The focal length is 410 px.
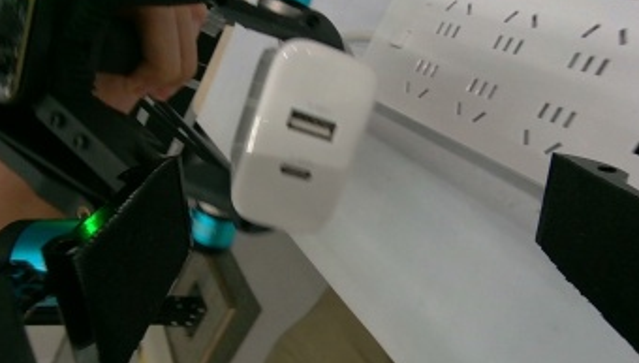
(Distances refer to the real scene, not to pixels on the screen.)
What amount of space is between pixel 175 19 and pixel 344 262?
7.60 inches

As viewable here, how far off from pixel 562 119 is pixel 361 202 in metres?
0.147

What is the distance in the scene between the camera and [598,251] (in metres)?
0.082

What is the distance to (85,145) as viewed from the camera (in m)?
0.130

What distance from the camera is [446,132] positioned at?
0.224m

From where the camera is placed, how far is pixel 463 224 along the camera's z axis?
0.771ft

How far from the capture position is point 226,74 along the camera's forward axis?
1.718 ft

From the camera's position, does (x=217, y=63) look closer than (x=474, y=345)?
No

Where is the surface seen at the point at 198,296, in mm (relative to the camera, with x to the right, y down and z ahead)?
(-545, 515, 1847)

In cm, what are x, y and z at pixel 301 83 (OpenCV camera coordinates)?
(-0.4, -2.4, 9.8)

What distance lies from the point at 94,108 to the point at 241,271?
1.554 meters

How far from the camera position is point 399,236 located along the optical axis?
0.873 ft

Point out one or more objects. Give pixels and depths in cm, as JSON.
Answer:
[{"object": "charger", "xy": [301, 138], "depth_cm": 10.2}, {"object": "power strip", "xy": [574, 63], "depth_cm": 18.2}]

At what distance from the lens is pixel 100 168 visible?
0.425 feet

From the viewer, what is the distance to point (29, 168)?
131 millimetres

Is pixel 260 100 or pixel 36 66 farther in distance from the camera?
pixel 36 66

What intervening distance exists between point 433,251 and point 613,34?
0.140 m

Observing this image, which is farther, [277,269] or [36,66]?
[277,269]
